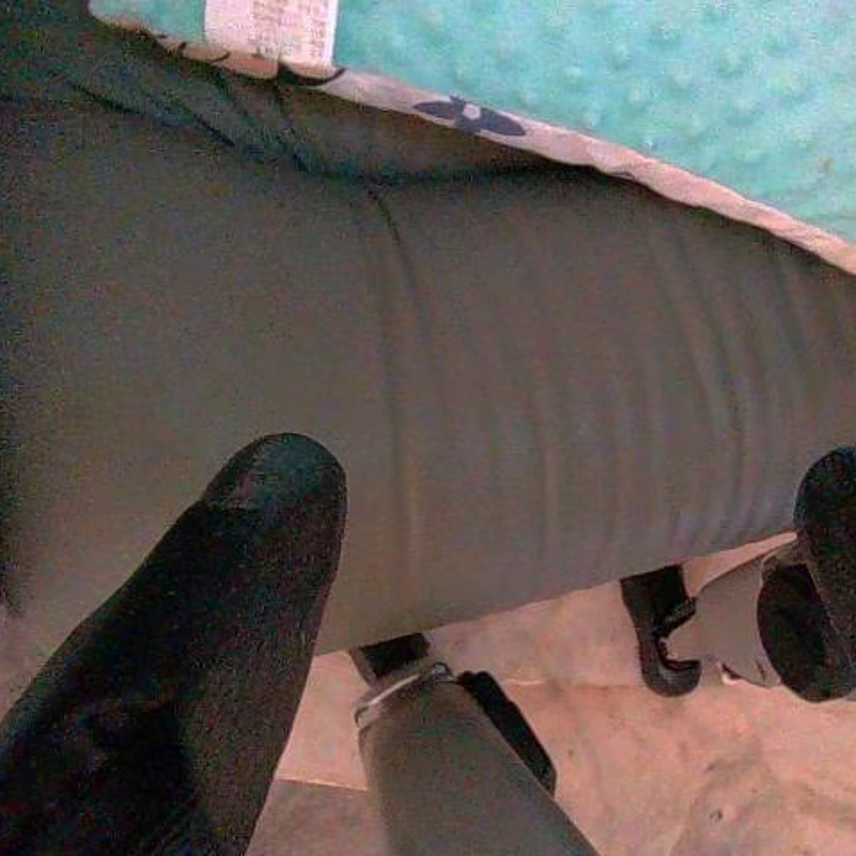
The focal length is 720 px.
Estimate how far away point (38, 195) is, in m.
0.267
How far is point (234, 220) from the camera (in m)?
0.290
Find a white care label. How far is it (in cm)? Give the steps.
Pixel: (293, 31)
Edge pixels: (205, 33), (334, 33)
Span in pixels = 334 - 205 = 129 px
Real span ≈ 4.8 cm
Depth = focal length · real span / span in pixels = 720 · 4.8 / 129 = 26.8 cm
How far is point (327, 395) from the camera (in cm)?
28.5
